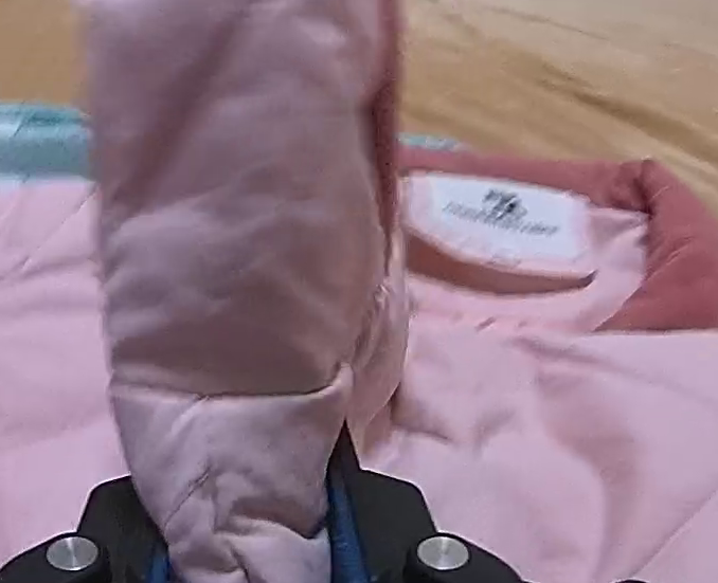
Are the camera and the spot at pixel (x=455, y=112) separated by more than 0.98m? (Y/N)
N

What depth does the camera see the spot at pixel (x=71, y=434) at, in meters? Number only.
0.199

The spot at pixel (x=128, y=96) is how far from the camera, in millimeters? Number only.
71

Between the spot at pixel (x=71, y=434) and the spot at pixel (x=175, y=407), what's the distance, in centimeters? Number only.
14.3

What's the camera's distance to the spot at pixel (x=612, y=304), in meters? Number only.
0.262

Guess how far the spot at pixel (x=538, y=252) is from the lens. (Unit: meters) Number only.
0.285

